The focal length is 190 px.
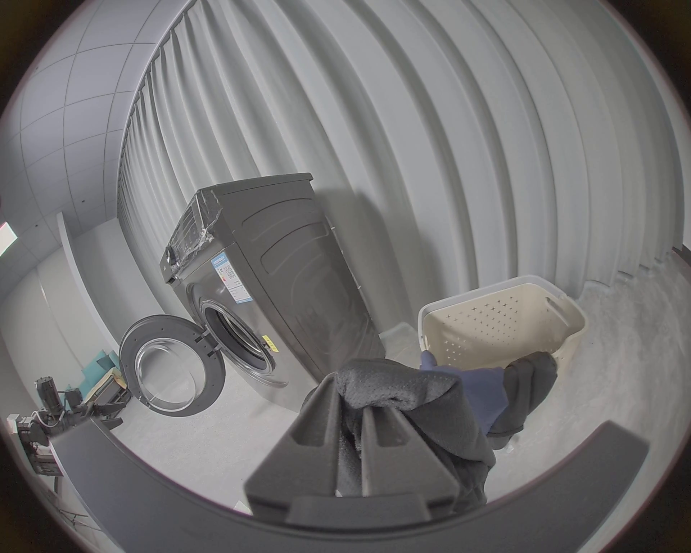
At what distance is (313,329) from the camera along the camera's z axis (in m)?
0.47

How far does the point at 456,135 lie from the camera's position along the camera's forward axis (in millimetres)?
488

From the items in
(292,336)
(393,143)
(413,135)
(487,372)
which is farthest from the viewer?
(393,143)

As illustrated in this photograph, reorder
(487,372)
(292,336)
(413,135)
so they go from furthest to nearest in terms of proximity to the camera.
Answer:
(413,135)
(292,336)
(487,372)

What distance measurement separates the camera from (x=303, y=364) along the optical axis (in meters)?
0.42

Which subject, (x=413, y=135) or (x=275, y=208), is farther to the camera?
(x=413, y=135)

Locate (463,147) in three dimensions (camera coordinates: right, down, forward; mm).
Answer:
(402, -444, 497)

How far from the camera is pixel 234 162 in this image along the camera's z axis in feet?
2.54

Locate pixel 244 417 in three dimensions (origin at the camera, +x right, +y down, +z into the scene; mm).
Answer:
(-541, 749, 767)

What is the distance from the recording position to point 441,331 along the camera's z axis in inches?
21.00

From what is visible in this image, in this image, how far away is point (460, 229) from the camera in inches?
24.41

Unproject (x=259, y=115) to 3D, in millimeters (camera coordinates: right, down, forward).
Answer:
(-400, -741, 643)

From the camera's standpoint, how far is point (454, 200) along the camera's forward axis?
58.0 cm

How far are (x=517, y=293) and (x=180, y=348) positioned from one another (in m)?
1.18

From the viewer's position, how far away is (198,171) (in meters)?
0.89

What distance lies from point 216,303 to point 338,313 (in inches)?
14.22

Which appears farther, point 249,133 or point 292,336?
point 249,133

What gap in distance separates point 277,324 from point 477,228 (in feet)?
2.48

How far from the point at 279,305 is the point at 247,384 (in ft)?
3.31

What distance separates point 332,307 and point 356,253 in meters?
0.33

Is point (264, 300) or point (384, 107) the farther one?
point (384, 107)

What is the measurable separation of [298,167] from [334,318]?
63.7 centimetres

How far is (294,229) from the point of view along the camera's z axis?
19.12 inches
